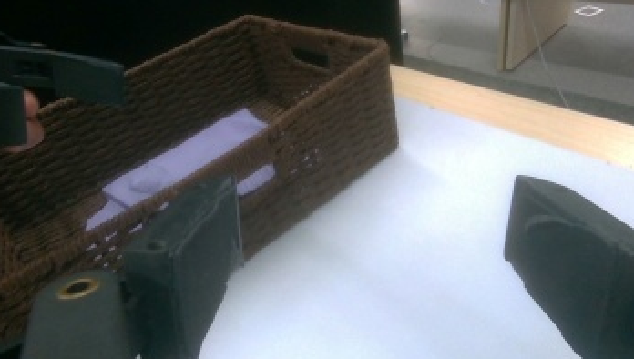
Estimate depth: the table at [425, 254].
=> About 33 cm.
Estimate depth: the point at [516, 70].
=> About 172 cm.
Estimate depth: the point at [456, 28].
=> About 216 cm.
